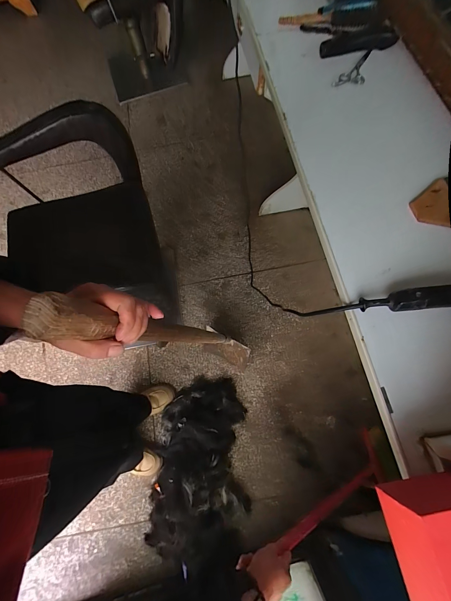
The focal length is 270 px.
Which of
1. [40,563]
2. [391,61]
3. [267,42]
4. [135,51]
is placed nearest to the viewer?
[391,61]

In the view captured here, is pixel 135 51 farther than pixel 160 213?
Yes

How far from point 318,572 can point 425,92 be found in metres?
1.28

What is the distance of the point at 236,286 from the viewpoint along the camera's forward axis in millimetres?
1255

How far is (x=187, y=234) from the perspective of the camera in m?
1.34

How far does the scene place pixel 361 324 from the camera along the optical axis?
425 mm

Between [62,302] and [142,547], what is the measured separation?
3.814 ft

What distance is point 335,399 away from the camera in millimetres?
1078

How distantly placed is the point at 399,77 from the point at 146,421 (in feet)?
4.28

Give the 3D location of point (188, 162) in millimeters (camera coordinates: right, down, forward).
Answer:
(-207, -773, 1498)

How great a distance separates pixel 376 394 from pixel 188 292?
962 mm

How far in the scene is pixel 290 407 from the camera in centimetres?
107.6

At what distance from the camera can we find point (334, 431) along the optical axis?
3.384 ft

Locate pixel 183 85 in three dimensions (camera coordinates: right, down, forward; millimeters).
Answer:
(-245, -1241, 1547)

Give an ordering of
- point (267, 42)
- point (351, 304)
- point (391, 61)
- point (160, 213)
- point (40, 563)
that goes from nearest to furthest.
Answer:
point (351, 304)
point (391, 61)
point (267, 42)
point (40, 563)
point (160, 213)

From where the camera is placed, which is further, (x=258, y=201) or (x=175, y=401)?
(x=258, y=201)

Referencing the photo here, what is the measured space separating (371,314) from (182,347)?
2.863 ft

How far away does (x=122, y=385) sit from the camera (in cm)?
113.1

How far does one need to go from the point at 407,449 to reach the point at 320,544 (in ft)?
2.62

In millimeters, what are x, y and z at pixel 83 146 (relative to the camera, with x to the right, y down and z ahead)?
(-810, -880, 1522)

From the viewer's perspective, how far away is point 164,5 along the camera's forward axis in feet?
4.39

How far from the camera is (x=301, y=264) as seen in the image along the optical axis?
1278 millimetres

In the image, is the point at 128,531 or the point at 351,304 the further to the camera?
the point at 128,531
